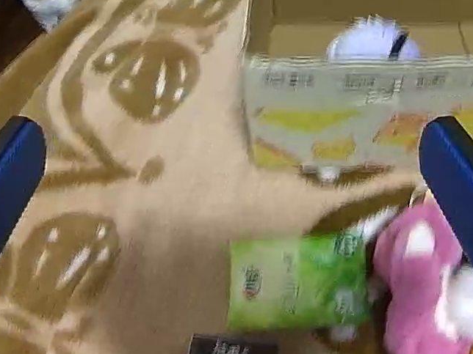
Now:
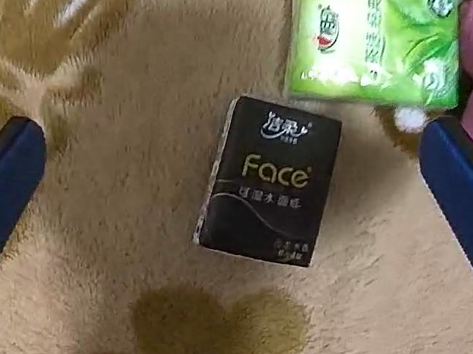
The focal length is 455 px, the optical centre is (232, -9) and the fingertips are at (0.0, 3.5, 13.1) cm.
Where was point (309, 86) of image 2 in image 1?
[243, 324]
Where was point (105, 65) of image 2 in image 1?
[96, 314]
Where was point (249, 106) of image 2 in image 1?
[200, 342]
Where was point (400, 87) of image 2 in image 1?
[316, 315]
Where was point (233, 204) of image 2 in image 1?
out of view
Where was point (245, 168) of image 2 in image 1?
out of view
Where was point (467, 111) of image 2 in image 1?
[386, 320]
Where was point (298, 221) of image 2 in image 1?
out of view
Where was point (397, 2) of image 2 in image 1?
[308, 252]
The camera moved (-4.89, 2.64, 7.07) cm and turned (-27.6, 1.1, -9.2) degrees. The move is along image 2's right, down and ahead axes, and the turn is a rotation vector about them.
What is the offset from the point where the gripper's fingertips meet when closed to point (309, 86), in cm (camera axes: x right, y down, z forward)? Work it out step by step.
In image 1: (243, 324)
Lens distortion: too large to triangulate
Depth by eye ≈ 17.7 cm
Right of the camera = (x − centre x) × depth ÷ focal length = (309 − 232) × 17.7 ÷ 455 = 3.0 cm
Down from the camera = (y − centre y) × depth ÷ focal length = (86 − (-9)) × 17.7 ÷ 455 = 3.7 cm
Offset = (right, down, depth) − fingertips = (3.0, 3.7, 17.7) − (0.0, 3.5, 13.1) = (3.0, 0.2, 4.6) cm
If I closed now, would that point be between the fingertips? no
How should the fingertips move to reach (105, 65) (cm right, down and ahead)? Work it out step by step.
In image 1: (96, 314)
Lens distortion: too large to triangulate
Depth by eye ≈ 20.9 cm
Right of the camera ≈ -6.1 cm
Down from the camera ≈ 3.6 cm
Offset = (right, down, depth) − fingertips = (-6.1, 3.6, 20.9) − (0.0, 3.5, 13.1) = (-6.1, 0.1, 7.8) cm
If I closed now, would that point be between the fingertips? no
